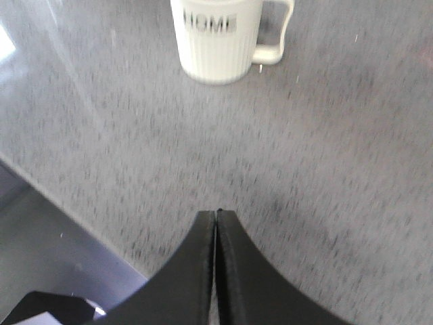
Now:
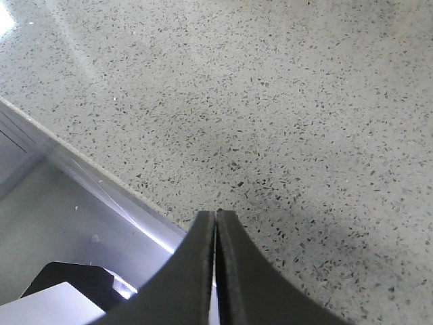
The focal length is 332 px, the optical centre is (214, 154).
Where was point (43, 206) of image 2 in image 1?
[27, 233]
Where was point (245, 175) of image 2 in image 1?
hidden
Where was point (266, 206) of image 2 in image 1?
hidden
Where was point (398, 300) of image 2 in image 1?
out of view
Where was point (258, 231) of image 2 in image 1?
hidden
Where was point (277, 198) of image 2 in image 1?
hidden
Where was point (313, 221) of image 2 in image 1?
hidden
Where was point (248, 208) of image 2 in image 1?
hidden
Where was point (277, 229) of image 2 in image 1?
hidden
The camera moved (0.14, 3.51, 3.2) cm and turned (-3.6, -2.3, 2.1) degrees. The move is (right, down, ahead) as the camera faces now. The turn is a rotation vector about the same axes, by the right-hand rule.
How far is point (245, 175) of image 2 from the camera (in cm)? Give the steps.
Match in image 1: hidden, so can't triangulate
Depth ~ 21.0 cm
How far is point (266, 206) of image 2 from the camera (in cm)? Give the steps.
Match in image 1: hidden, so can't triangulate
Depth ~ 20.0 cm
